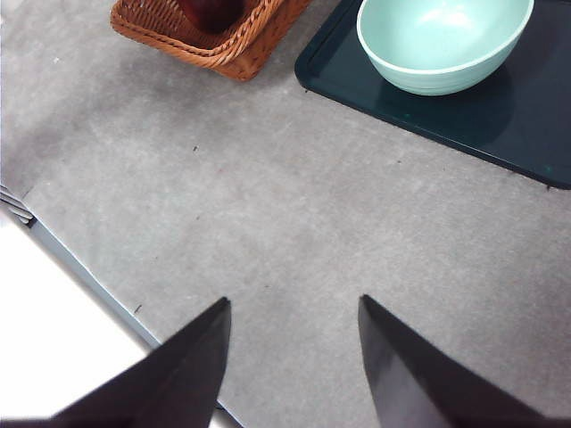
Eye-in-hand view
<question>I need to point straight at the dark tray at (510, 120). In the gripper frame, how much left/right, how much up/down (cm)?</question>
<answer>right by 16.1 cm and up by 2.7 cm</answer>
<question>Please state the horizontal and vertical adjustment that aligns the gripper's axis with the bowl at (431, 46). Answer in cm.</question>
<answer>right by 11.8 cm and up by 8.0 cm</answer>
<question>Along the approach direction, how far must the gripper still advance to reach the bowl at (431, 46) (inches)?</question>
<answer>roughly 10.6 in</answer>
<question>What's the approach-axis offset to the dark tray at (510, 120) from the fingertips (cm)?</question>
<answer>roughly 19.9 cm</answer>
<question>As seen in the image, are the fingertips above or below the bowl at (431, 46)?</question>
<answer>below</answer>
